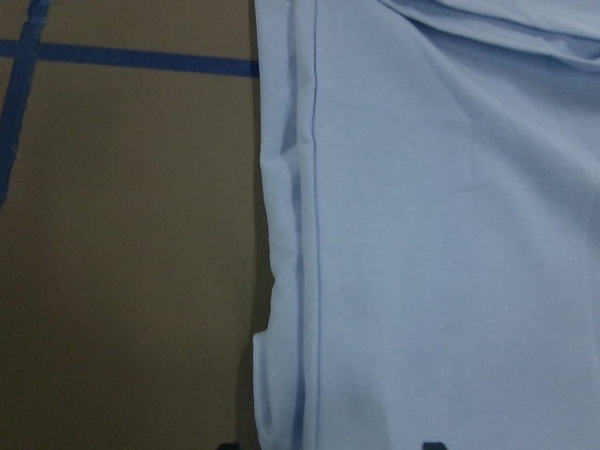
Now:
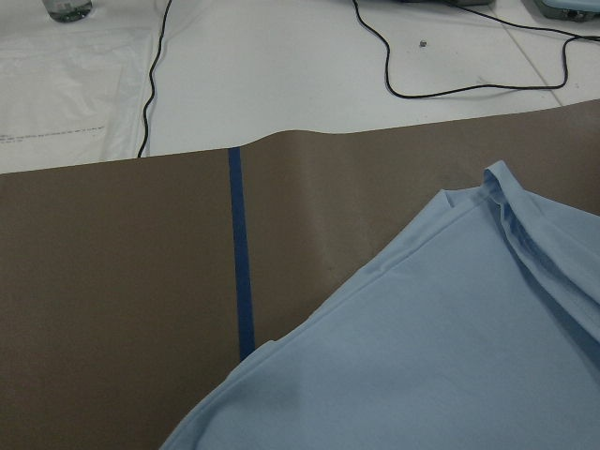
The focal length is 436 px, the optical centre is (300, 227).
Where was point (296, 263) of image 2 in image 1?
out of view
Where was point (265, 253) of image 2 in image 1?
out of view
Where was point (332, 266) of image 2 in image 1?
out of view
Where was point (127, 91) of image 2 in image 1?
out of view
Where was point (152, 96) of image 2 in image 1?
out of view
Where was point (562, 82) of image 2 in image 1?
out of view
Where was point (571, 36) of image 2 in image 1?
out of view
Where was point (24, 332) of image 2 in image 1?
out of view
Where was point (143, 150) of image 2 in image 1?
out of view
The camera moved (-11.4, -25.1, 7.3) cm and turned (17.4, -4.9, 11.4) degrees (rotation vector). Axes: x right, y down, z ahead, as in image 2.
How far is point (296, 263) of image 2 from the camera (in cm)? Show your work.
Same point in image 1: out of view, so can't triangulate
Depth ≈ 31.1 cm
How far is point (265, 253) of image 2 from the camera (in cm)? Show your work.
Same point in image 1: out of view, so can't triangulate
Depth ≈ 31.6 cm
